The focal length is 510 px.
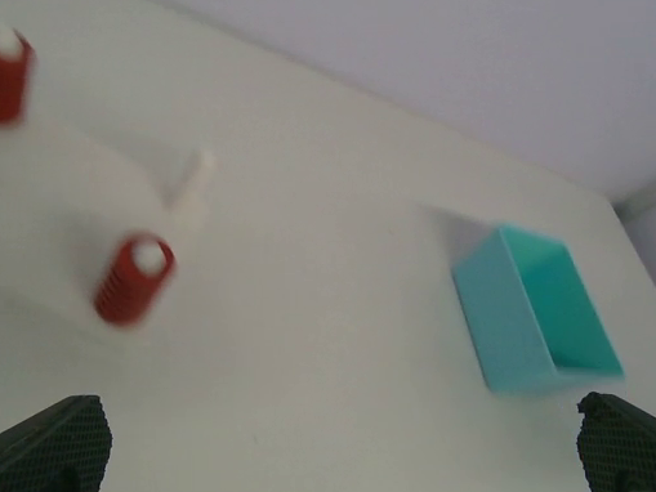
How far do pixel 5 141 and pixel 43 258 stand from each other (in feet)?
0.27

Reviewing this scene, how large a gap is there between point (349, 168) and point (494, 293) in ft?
0.59

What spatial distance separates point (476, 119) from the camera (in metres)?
0.66

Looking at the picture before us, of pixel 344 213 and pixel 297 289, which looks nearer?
pixel 297 289

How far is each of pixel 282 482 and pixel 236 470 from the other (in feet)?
0.10

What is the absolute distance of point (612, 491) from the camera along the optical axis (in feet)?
0.27

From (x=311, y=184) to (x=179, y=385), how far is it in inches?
8.66

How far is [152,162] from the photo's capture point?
367mm

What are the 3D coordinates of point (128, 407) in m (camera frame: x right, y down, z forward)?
(-0.107, 0.087, 0.271)

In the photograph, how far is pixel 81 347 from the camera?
27.4 centimetres

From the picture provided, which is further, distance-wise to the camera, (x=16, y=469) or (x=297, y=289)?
(x=297, y=289)

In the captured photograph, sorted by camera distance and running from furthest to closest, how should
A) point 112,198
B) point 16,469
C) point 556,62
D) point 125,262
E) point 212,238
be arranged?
1. point 556,62
2. point 212,238
3. point 112,198
4. point 125,262
5. point 16,469

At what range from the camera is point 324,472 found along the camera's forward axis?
31.3cm

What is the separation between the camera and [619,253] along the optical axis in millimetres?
763

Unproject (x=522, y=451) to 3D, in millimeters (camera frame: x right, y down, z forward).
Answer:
(163, 173, 419)

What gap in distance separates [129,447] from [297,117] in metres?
0.33

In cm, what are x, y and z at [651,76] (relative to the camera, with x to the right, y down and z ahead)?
(41.0, -21.5, 63.0)

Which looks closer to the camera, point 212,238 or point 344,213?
point 212,238

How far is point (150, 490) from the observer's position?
0.838ft

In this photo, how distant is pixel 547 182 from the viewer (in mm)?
750

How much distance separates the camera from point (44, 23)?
38.0 centimetres

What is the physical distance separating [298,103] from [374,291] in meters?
0.21

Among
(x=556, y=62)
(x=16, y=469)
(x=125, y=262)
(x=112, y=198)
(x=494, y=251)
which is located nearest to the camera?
(x=16, y=469)
